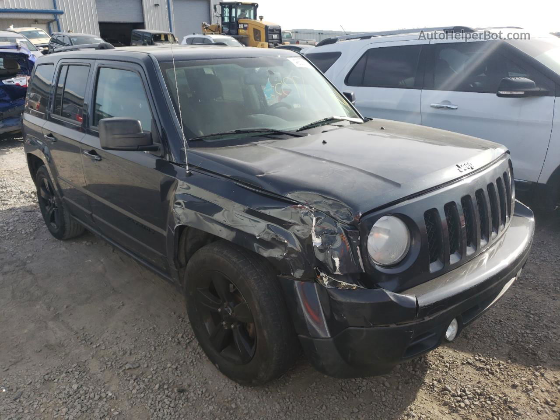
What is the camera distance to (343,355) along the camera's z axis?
202cm

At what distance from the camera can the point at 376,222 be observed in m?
1.96

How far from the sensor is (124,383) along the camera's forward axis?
268 cm

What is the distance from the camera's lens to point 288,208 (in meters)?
2.02

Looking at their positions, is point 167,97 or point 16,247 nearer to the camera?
point 167,97

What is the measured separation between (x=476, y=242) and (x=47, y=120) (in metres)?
3.87

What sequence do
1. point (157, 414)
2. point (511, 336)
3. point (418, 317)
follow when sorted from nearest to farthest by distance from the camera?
point (418, 317) < point (157, 414) < point (511, 336)

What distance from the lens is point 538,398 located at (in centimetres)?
241

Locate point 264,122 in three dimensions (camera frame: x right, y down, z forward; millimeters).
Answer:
(-109, -597, 3020)

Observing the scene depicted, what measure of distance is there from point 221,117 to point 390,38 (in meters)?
3.43

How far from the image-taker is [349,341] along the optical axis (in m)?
1.97

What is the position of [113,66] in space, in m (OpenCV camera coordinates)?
(-1.21, -1.05, 3.23)

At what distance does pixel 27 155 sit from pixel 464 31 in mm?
5006

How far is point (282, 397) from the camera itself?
252 cm

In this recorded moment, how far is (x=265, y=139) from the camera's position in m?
2.82

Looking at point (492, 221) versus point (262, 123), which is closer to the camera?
point (492, 221)

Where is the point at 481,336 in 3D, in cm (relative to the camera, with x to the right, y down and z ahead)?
(133, 84, 292)

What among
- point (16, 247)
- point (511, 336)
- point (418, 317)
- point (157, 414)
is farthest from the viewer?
point (16, 247)

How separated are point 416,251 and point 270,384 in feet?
3.95

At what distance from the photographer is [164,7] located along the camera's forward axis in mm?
32219

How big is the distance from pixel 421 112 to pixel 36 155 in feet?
13.8

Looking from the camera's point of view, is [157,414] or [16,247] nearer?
[157,414]

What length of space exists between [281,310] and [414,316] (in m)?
0.62
